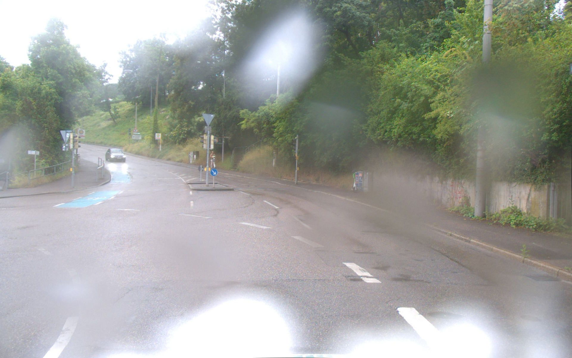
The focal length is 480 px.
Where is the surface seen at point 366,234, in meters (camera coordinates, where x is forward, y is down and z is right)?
(11.89, 1.38, 1.87)

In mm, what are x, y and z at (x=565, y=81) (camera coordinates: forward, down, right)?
(11049, -2064, 6307)

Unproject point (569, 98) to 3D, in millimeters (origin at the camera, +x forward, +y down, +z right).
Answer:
(11032, -1698, 6393)

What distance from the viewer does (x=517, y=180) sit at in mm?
13787

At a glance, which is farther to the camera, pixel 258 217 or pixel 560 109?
pixel 258 217

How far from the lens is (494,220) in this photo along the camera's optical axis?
46.7ft

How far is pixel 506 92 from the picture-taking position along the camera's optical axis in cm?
1264

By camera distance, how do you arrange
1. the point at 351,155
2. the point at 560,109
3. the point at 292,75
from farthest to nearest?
the point at 292,75 → the point at 351,155 → the point at 560,109

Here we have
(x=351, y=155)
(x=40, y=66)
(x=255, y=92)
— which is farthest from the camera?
(x=255, y=92)

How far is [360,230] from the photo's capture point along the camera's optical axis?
1277cm

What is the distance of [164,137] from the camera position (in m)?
75.1

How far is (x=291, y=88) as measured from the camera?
1608 inches

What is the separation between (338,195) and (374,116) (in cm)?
456

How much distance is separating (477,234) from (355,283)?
602 cm

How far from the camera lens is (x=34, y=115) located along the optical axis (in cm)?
3245

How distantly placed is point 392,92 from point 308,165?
16854mm

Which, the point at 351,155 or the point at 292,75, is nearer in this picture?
the point at 351,155

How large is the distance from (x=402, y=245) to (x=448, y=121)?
298 inches

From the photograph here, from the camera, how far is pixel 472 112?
16.9 meters

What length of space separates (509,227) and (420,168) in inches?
331

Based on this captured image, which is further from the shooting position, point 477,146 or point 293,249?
point 477,146

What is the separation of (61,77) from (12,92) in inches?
135

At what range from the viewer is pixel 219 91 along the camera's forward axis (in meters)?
59.7
